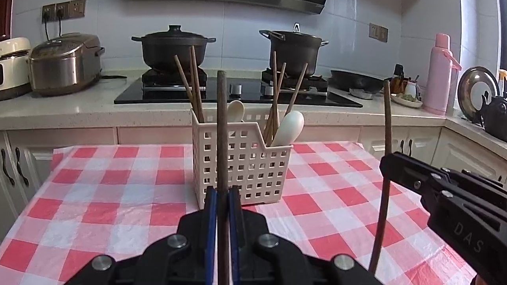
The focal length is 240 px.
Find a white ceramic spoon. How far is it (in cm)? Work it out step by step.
Pixel: (293, 122)
Endpoints: (281, 146), (298, 111)
Span in the image = sqrt((298 - 281)^2 + (146 - 111)^2) = 39 px
Real span: about 5.9 cm
Distance = focal length * real span / span in the image = 240 * 5.9 / 39 = 36.3 cm
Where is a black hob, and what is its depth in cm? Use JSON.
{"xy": [165, 96], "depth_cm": 69.2}
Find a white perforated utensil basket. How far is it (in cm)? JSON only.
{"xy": [258, 169], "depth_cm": 36.7}
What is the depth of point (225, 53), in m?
1.131
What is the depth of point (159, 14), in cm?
101.1
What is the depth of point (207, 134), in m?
0.331
